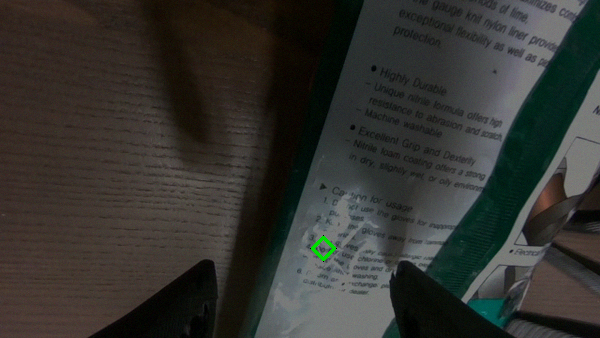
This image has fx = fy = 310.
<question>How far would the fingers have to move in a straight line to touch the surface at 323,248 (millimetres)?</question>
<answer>Around 18 mm to the surface at 323,248.</answer>
